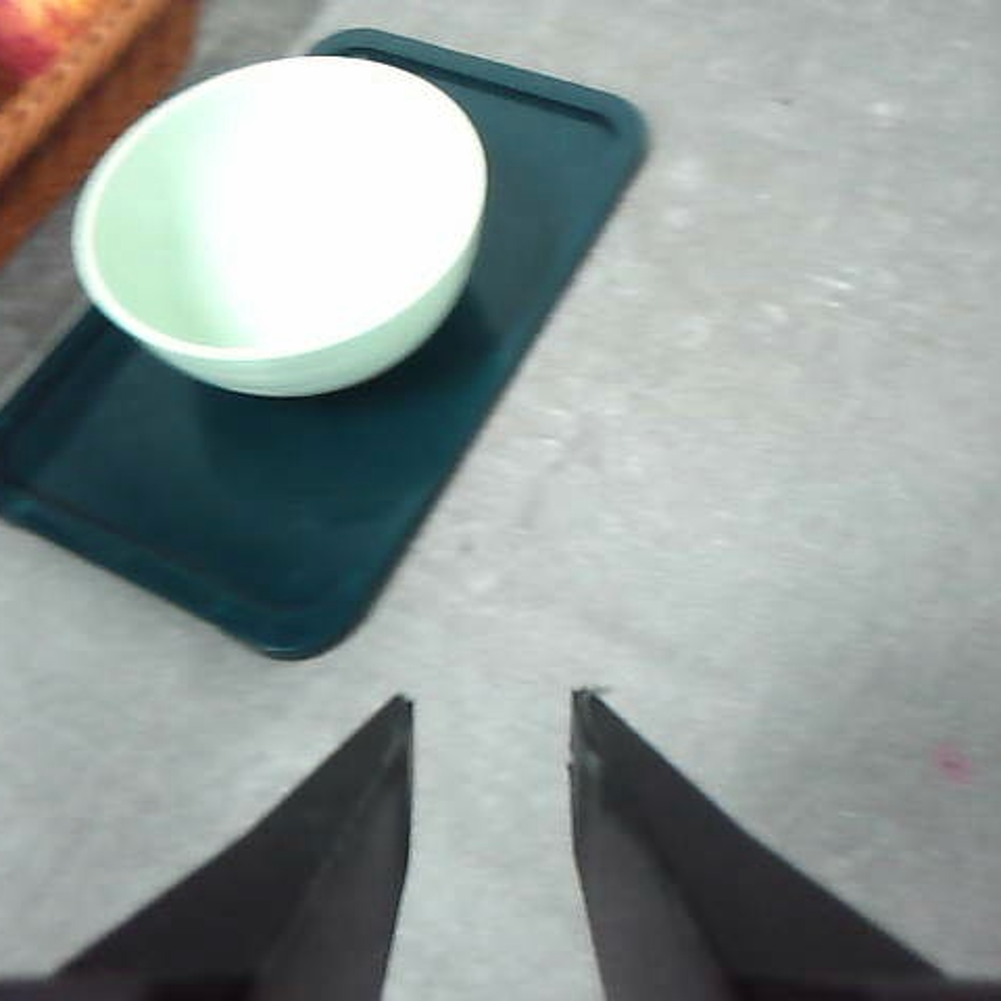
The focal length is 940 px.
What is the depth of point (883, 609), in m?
0.293
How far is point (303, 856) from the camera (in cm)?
8.3
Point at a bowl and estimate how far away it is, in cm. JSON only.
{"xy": [278, 228], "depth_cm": 36.3}
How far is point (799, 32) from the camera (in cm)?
41.8
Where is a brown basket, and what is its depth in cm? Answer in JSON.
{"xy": [28, 140], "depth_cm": 34.4}
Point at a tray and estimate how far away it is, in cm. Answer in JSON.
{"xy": [265, 511], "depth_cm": 32.3}
